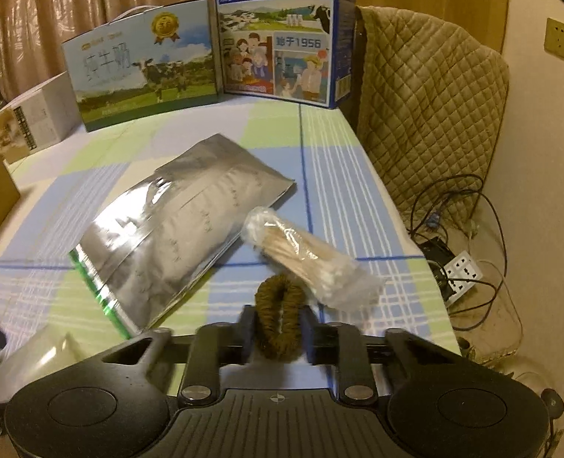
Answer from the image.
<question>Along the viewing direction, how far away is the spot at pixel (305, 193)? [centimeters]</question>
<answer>approximately 25.8 centimeters</answer>
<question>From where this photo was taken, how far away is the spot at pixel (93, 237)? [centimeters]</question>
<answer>approximately 16.0 centimeters</answer>
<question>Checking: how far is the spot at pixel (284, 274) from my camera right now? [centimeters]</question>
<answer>approximately 17.2 centimeters</answer>
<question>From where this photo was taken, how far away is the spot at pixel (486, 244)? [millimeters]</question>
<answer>approximately 615 millimeters</answer>
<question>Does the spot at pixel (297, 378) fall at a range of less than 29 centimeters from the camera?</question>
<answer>yes</answer>
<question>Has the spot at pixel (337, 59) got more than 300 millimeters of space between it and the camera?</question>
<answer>yes</answer>
